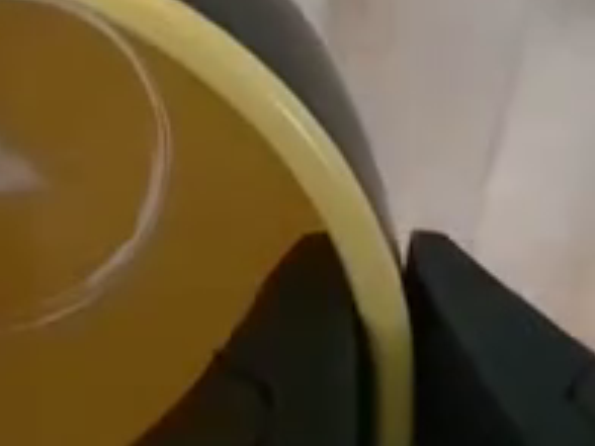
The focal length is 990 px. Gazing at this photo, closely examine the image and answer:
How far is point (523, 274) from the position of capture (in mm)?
234

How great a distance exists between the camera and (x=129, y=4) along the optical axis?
7.2 centimetres

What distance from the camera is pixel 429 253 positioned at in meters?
0.102

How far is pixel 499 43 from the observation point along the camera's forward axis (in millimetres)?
220

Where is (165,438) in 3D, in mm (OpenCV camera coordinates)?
(-9, 14, 65)

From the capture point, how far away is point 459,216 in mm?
230

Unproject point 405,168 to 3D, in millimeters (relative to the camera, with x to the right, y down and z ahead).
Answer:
(25, -13, 227)

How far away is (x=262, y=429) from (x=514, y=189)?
0.565 feet

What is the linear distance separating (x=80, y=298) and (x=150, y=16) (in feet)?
0.278

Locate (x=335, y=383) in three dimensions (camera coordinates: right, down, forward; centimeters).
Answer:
(0.3, 1.1, 7.2)

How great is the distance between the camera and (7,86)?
140mm

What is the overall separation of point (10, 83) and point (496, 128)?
12.1 centimetres

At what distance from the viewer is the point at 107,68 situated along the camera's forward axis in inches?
5.54

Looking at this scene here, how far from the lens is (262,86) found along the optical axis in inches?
3.00

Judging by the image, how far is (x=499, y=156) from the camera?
227mm

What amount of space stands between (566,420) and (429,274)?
0.028 meters
